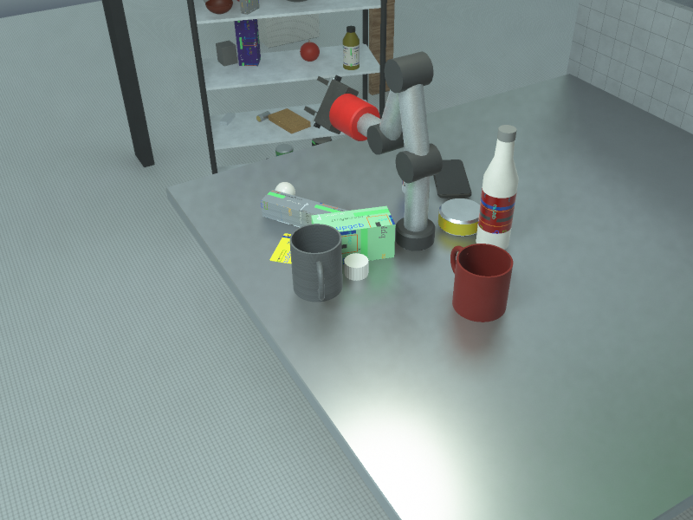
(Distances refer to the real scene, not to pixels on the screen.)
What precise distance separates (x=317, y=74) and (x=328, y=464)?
128.0 centimetres

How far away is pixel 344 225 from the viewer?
126.6cm

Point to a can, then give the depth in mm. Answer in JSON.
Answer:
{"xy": [459, 217], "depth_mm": 1350}

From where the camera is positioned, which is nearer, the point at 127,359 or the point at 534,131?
the point at 534,131

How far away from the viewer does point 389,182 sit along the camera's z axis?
1.517m

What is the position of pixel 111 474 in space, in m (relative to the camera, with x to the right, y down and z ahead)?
(-0.645, 0.588, 2.000)

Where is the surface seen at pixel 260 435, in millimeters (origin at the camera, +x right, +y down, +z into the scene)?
(-248, 505, 2100)

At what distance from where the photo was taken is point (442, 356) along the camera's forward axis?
43.84 inches

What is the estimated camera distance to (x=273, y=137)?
258.5cm

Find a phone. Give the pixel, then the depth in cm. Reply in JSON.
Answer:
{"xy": [452, 180], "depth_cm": 150.3}

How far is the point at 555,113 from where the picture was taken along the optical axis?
69.26 inches

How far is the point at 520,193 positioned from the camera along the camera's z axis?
1.476 m

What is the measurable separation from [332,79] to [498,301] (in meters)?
0.608

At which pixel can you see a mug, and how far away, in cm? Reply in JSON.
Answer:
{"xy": [481, 290], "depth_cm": 113.5}

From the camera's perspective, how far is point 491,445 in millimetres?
979

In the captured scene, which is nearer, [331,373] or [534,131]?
[331,373]

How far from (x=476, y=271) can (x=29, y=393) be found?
161.8cm

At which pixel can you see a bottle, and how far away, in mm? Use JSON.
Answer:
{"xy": [499, 192], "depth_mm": 1246}

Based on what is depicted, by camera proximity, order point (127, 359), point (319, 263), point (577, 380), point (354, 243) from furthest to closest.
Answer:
1. point (127, 359)
2. point (354, 243)
3. point (319, 263)
4. point (577, 380)

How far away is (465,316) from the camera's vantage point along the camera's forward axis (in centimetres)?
117.9

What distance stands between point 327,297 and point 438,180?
1.401ft
